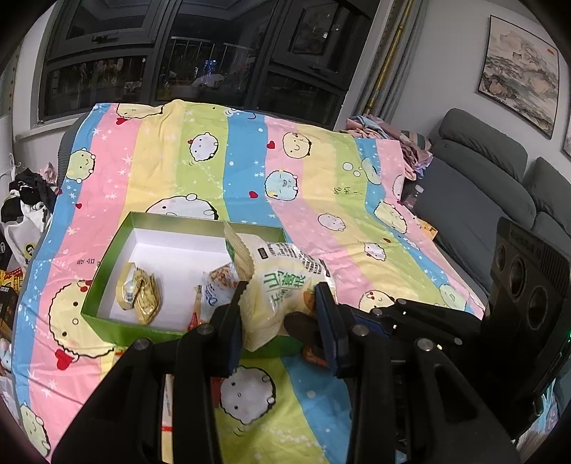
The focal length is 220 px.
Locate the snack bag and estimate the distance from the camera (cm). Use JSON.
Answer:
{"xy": [282, 285], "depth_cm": 10.5}

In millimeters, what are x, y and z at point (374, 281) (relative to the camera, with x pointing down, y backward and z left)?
(101, -432, -188)

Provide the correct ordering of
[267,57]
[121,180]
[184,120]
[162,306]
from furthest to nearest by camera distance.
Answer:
[267,57] > [184,120] > [121,180] > [162,306]

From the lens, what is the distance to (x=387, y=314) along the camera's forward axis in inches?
4.91

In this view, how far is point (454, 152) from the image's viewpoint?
816mm

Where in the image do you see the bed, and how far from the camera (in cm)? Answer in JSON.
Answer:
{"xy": [320, 178], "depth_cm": 66.3}

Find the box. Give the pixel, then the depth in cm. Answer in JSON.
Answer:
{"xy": [107, 290], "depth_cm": 21.6}

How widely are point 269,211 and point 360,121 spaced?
0.66m

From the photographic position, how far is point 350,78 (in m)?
1.21

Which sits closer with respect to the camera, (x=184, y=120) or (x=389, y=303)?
(x=389, y=303)

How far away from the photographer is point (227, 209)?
1.623 feet

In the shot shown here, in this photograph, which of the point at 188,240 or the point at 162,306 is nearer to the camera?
the point at 162,306

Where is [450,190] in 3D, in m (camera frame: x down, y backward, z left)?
(-0.190, -0.762, -0.732)

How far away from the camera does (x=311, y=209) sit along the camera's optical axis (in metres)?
0.60

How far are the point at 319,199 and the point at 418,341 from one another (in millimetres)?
621

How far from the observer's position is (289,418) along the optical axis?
190 millimetres

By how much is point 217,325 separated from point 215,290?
6.91 inches

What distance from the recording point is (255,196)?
57.6 centimetres

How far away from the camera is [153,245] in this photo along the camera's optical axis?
340 mm

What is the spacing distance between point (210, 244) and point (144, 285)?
0.488 ft

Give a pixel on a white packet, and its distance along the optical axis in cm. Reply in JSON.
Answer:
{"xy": [215, 290], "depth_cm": 24.4}
